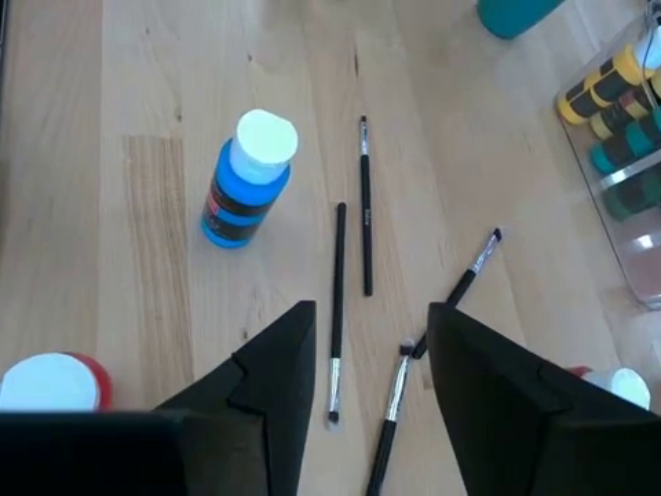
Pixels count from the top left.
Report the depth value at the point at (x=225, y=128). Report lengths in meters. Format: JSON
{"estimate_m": 0.298}
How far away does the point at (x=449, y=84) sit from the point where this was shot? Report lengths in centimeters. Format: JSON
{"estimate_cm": 39.4}
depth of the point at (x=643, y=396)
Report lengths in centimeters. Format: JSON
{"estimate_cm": 21.8}
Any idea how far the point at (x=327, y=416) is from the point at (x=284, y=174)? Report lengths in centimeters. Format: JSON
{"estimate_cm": 14.2}
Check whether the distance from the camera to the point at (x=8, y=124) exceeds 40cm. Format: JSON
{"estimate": false}
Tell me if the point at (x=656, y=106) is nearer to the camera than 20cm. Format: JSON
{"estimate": false}
